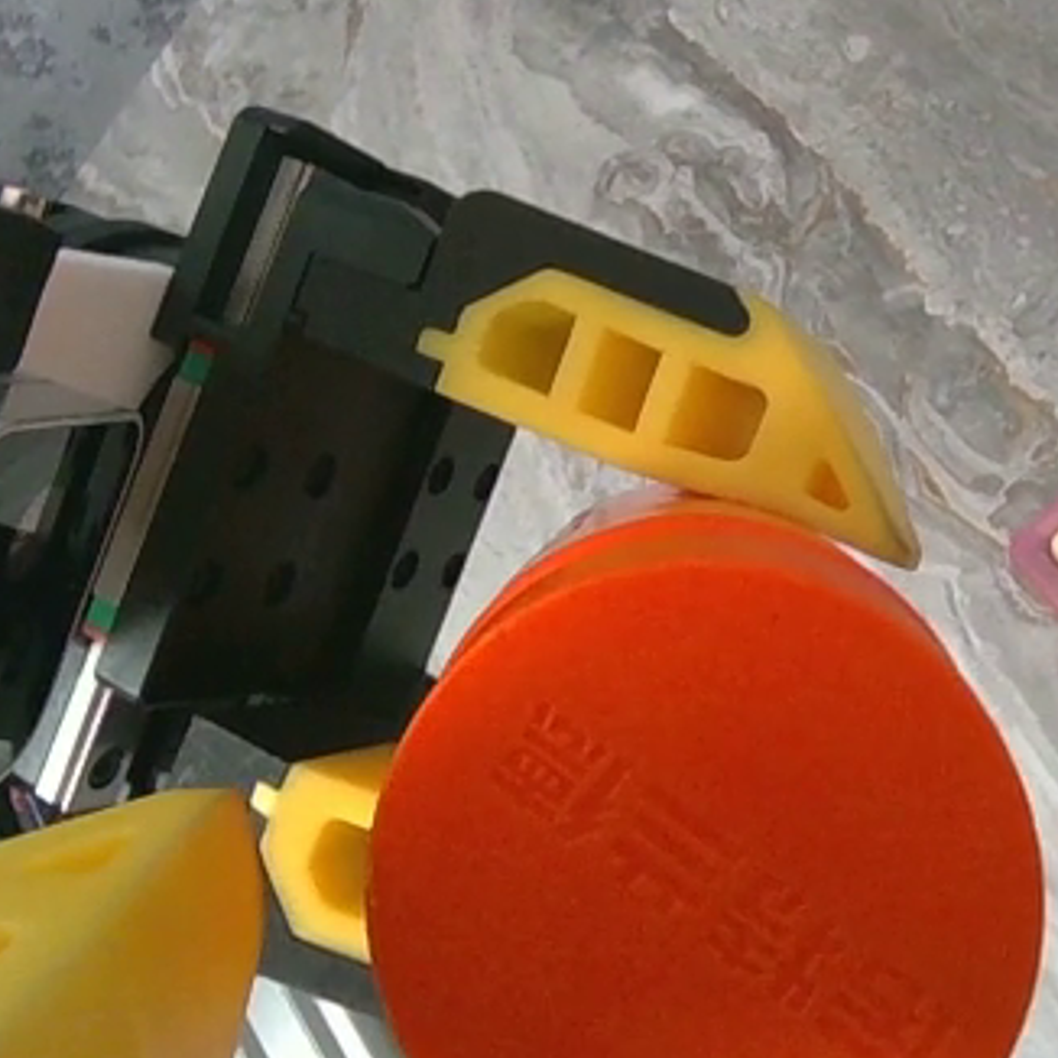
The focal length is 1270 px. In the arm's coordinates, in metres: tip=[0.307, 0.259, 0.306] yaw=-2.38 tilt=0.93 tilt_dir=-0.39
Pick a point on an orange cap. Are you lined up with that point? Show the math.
Orange cap: pixel (705, 864)
Where the gripper would land if lowered straight down: (664, 841)
Offset right in the picture ≈ 0.004 m
Offset up in the picture ≈ -0.001 m
Picture right, in the arm's axes = (cos(yaw), sin(yaw)) = (cos(-2.38), sin(-2.38)) = (-0.724, -0.690)
Picture up, in the arm's axes = (-sin(yaw), cos(yaw)) = (0.690, -0.724)
Move = offset right × picture right + offset up × picture up = 0.004 × (-0.724, -0.690) + (-0.001) × (0.690, -0.724) = (-0.004, -0.002) m
New position = tip + move = (0.307, 0.259) + (-0.004, -0.002) = (0.303, 0.257) m
Distance to move = √((-0.004)² + (-0.002)²) = 0.004 m
Lined up (within 0.02 m)? 0.004 < 0.02, so yes
